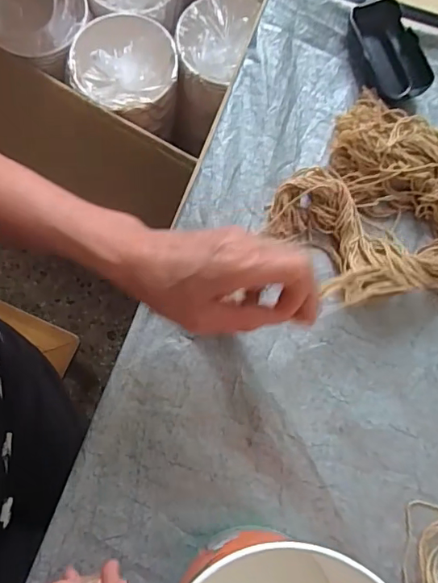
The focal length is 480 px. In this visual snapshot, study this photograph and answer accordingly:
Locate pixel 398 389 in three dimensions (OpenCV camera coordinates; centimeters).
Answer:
(15.9, 9.5, 45.7)

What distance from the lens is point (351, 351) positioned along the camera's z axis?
1.522 ft

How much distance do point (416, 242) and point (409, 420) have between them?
171mm

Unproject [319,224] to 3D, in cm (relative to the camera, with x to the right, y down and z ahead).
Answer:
(9.1, -5.9, 48.3)

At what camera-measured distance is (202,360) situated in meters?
0.441

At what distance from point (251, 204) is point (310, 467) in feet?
0.822

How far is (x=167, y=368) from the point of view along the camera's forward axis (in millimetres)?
437

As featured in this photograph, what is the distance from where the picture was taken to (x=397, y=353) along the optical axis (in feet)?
1.537

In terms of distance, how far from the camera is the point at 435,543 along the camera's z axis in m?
0.419

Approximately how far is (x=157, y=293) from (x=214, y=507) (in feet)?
0.674

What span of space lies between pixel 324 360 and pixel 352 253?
0.337 ft

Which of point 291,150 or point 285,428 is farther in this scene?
point 291,150

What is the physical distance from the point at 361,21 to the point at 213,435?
0.477 metres

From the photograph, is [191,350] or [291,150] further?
[291,150]

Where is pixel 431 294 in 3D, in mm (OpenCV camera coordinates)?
(196, 9, 486)

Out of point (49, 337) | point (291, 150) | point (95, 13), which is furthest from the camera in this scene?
point (95, 13)

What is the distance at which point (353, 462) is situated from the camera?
1.421 ft

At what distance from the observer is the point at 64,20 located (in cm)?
75.3

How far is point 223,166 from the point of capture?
486mm

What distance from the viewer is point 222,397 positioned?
43.3cm

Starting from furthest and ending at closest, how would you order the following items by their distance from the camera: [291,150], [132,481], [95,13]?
[95,13] → [291,150] → [132,481]

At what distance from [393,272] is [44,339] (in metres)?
0.419

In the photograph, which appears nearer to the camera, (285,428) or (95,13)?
(285,428)
